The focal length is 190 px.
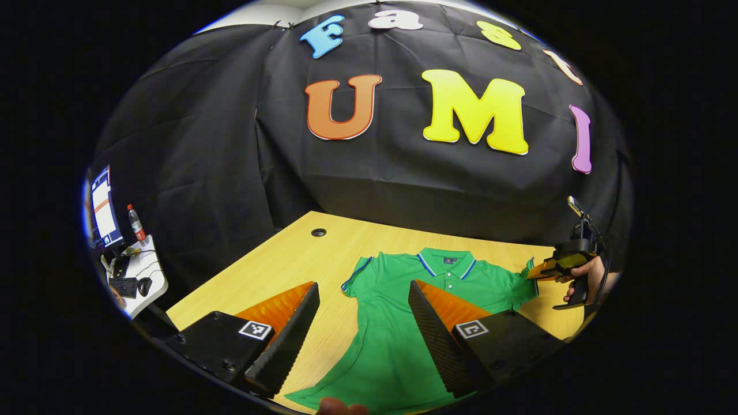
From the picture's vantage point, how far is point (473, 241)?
538mm

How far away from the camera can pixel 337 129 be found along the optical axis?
0.58m

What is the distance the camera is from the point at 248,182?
664 millimetres

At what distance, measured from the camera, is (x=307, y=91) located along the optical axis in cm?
54.4

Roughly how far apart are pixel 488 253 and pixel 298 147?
78.7cm

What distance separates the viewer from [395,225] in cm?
65.0

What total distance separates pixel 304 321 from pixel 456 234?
1.955ft

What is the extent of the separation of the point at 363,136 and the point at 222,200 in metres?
0.64

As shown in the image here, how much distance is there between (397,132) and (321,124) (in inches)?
11.08

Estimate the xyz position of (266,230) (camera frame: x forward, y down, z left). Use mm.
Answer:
(789, 102, 489)

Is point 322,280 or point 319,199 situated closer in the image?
point 322,280

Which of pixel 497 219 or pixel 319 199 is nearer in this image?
pixel 497 219

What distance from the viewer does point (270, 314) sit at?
85 millimetres

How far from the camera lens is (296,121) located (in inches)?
23.61

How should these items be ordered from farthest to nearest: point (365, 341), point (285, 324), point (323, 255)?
point (323, 255) → point (365, 341) → point (285, 324)

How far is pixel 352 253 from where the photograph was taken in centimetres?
50.0

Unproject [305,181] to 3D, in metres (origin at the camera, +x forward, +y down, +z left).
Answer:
(0.690, -0.135, 0.244)

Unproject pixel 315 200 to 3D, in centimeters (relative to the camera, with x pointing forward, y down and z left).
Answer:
(72.8, -5.2, 21.2)

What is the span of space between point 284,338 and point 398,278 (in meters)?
0.38

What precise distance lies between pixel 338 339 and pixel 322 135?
2.228ft

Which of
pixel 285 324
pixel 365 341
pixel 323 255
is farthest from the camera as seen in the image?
pixel 323 255

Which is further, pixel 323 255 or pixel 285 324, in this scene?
pixel 323 255

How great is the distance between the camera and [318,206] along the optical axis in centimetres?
74.4
